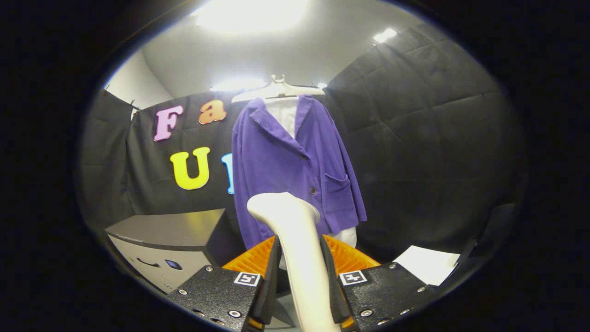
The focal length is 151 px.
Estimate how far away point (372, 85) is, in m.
0.71
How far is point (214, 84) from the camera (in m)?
2.03
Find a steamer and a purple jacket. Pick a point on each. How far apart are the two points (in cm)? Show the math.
Steamer: pixel (295, 249), depth ~ 11.2 cm
Purple jacket: pixel (286, 171), depth ~ 46.0 cm
Difference across the image ~ 8.7 cm
Depth difference = 46.0 - 11.2 = 34.8 cm
Straight-line distance = sqrt(difference across the image**2 + depth difference**2) = sqrt(8.7**2 + 34.8**2) = 35.9 cm
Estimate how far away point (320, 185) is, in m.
0.46
